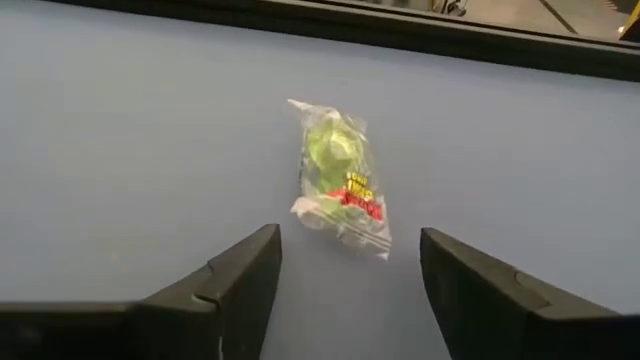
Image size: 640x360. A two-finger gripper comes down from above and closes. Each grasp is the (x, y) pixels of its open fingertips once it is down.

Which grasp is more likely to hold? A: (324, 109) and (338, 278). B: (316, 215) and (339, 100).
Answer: A

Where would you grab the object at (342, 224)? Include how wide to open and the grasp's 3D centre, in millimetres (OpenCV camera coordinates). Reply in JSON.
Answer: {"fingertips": [[277, 137], [409, 198]], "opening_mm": 60, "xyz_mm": [7, -6, 133]}

